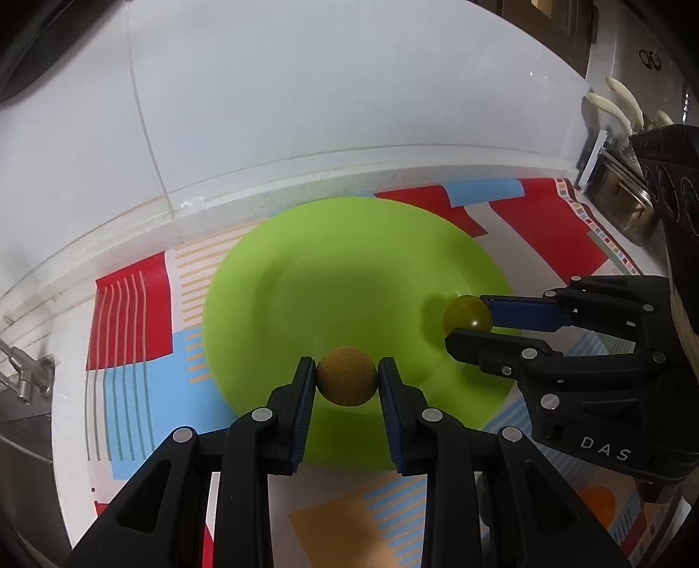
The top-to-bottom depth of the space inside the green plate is 1.6 cm.
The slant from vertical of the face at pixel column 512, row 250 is 90°.
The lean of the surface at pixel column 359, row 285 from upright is 87°.
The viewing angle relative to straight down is 40°.
